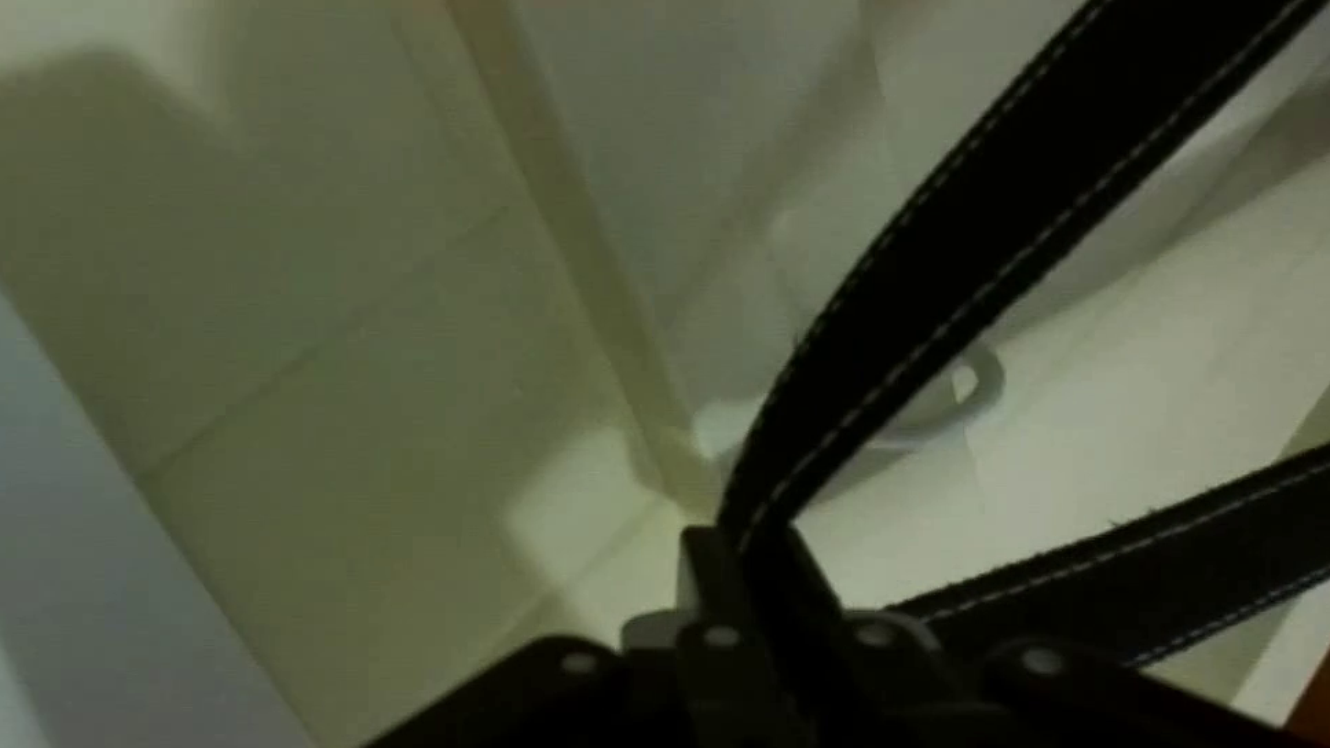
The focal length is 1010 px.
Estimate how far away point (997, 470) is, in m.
0.360
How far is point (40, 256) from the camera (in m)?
0.168
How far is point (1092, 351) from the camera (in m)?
0.382
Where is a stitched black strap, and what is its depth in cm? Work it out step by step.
Pixel: (1158, 46)
Edges: (937, 169), (1040, 276)
Span in pixels = √((1040 - 937)² + (276 - 169)²) = 149 px
Actual span ≈ 2.1 cm
Distance from the camera = focal length × actual span / span in pixels = 1010 × 2.1 / 149 = 14.2 cm
